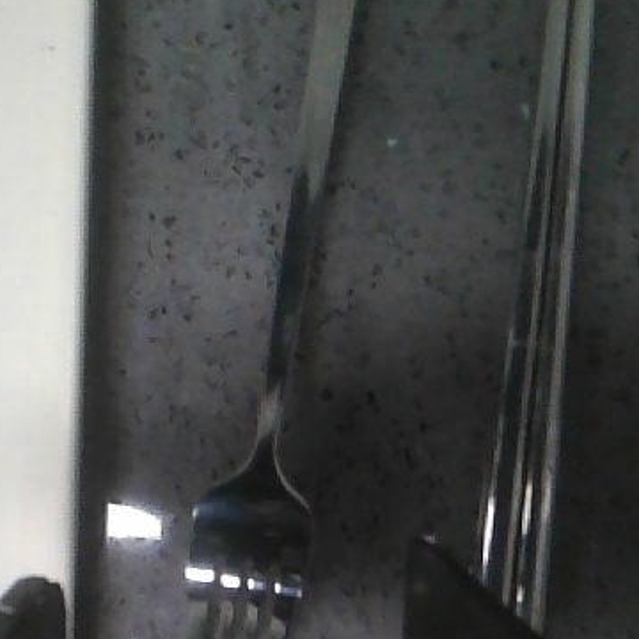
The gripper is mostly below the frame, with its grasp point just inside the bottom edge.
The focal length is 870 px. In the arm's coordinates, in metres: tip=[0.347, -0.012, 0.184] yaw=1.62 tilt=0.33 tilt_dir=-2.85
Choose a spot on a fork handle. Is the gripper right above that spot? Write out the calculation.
Fork handle: at (322, 93)
Going straight down, the gripper lands at: (267, 537)
Gap right in the image ≈ 0.013 m
Gap up in the image ≈ 0.089 m
Image right, in the arm's axes = (cos(yaw), sin(yaw)) = (cos(1.62), sin(1.62)) = (-0.049, 0.999)
Image up, in the arm's axes = (-sin(yaw), cos(yaw)) = (-0.999, -0.049)
Move = gap right × image right + gap up × image up = 0.013 × (-0.049, 0.999) + 0.089 × (-0.999, -0.049) = (-0.090, 0.009) m
New position = tip + move = (0.347, -0.012) + (-0.090, 0.009) = (0.257, -0.003) m
Distance to move = √((-0.090)² + 0.009²) = 0.090 m
Lined up (within 0.02 m)? 0.090 ≥ 0.02, so no
